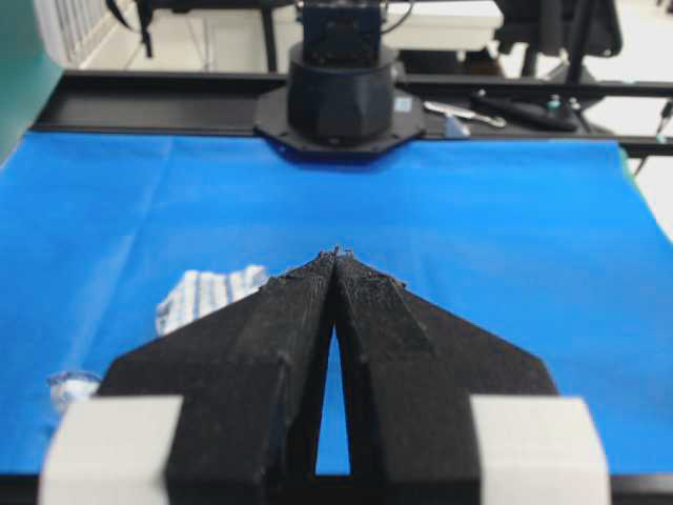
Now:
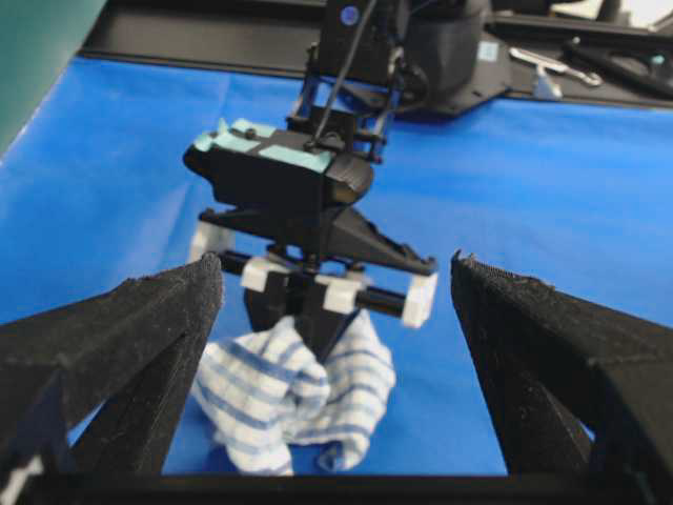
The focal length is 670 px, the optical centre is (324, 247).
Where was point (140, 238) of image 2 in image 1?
[94, 274]
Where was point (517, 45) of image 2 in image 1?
[430, 100]
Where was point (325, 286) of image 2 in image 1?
moved
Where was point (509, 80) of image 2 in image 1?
[423, 125]
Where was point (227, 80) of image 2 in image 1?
[170, 142]
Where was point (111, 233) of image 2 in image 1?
[68, 272]
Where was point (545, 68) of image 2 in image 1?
[455, 116]
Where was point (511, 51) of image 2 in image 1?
[425, 104]
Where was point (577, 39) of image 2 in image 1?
[483, 91]
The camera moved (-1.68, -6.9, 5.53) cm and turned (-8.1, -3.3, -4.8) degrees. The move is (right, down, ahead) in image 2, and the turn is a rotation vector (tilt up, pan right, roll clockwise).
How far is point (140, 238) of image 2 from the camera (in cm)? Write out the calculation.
Match in image 1: (94, 274)
Lens distortion: small
Corrected for the turn = (94, 274) rotated by (8.1, 3.3, 4.8) degrees = (138, 162)
Shift in y = 162 - 238 = -76 px
Pixels from centre = 162 - 247 = -85 px
Depth = (focal length * move down - pixels from centre * move ahead) / shift = (670 * (-6.9) - (-85) * 5.53) / (-76) = (-4623 - (-470.05)) / (-76) = -4152.95 / (-76) = 54.6 cm
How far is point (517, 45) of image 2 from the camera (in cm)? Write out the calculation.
Match in image 1: (430, 100)
Lens distortion: small
Corrected for the turn = (430, 100) rotated by (8.1, 3.3, 4.8) degrees = (492, 6)
Shift in y = 6 - 45 = -39 px
Pixels from centre = 6 - 247 = -241 px
Depth = (focal length * move down - pixels from centre * move ahead) / shift = (670 * (-6.9) - (-241) * 5.53) / (-39) = (-4623 - (-1332.73)) / (-39) = -3290.27 / (-39) = 84.4 cm
